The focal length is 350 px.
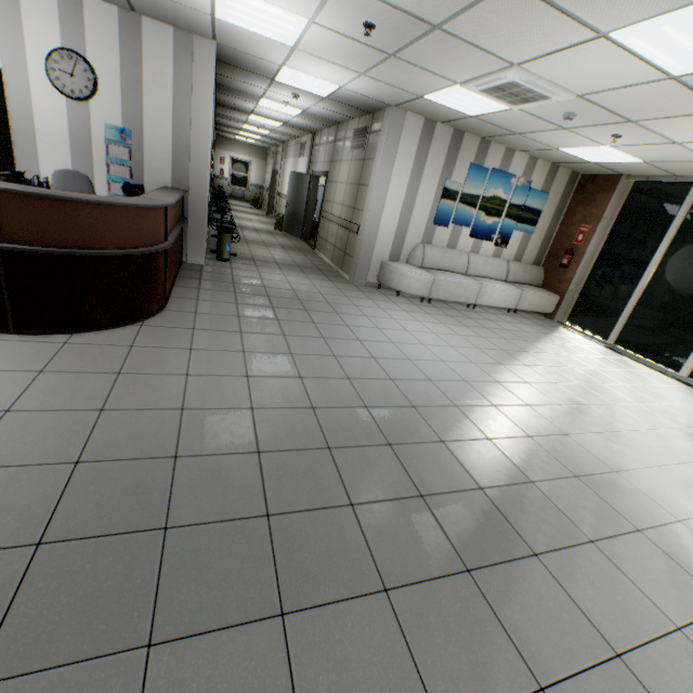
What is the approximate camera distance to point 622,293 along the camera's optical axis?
730cm

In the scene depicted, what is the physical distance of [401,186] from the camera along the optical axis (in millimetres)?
6879

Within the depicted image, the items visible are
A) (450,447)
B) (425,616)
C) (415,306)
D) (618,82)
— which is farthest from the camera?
(415,306)

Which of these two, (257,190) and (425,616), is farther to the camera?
(257,190)

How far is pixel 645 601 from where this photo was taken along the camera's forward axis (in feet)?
6.30

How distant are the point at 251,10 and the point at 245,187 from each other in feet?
65.7

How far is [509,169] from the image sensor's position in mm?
7453

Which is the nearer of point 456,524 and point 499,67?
point 456,524

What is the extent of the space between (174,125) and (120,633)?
6315mm

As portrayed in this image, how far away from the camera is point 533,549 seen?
2078 millimetres

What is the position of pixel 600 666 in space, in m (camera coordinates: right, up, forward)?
(1.15, -1.44, 1.56)

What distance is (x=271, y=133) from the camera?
13797 mm

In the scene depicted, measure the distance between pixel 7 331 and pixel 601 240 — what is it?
396 inches

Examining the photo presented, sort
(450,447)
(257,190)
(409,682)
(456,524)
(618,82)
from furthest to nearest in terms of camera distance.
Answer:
(257,190) → (618,82) → (450,447) → (456,524) → (409,682)

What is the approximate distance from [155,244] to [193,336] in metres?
1.04

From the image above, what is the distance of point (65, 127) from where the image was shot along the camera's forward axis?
196 inches

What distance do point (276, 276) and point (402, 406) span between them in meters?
4.34

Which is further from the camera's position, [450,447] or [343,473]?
[450,447]

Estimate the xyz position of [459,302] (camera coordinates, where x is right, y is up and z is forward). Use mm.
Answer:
(2646, 1025, 8102)

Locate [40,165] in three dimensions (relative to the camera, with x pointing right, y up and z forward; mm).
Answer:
(-4473, 2652, 5066)

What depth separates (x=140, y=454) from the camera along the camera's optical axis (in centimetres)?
210

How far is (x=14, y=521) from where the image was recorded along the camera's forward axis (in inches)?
62.8

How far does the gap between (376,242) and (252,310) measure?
3546mm
